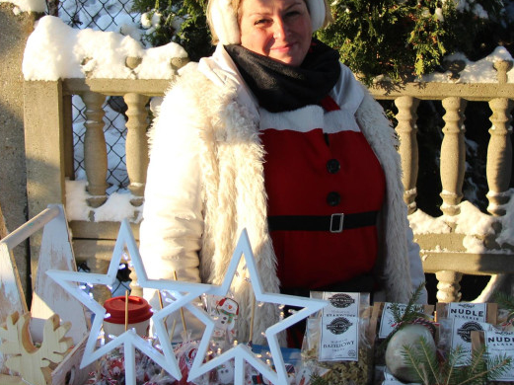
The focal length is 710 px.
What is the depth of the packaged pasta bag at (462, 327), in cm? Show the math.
Endpoints: (436, 320), (497, 320)
Physical size ≈ 13.8 cm
Size in the image = 497 - 436 = 61 px
Distance = focal length * physical size / size in the image = 710 * 13.8 / 61 = 160.6 cm
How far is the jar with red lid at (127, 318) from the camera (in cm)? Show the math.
Endpoints: (104, 315), (152, 315)
Physical size ≈ 10.2 cm
Size in the image = 152 - 104 = 48 px
Distance = focal length * physical size / size in the image = 710 * 10.2 / 48 = 150.9 cm
